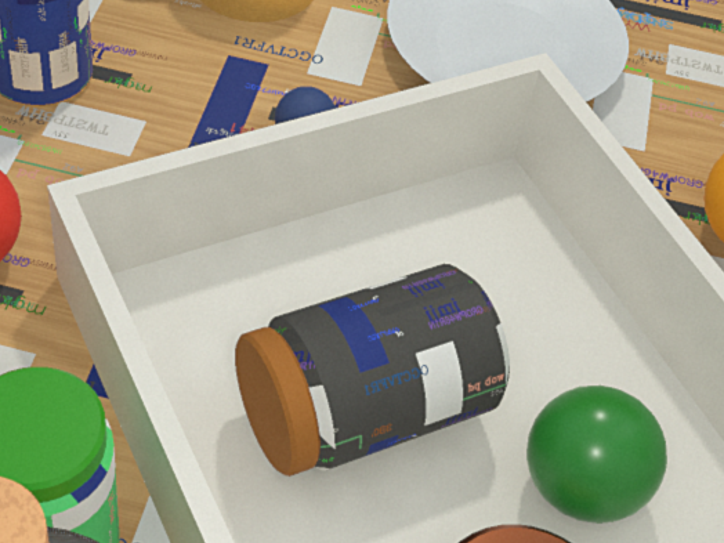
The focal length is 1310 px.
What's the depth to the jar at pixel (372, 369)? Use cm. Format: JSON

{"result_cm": 61.0}

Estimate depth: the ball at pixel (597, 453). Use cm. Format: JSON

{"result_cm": 61.1}

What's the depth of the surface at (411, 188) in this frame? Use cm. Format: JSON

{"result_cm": 78.6}

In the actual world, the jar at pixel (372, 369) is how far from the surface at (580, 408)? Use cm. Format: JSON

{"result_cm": 10.1}

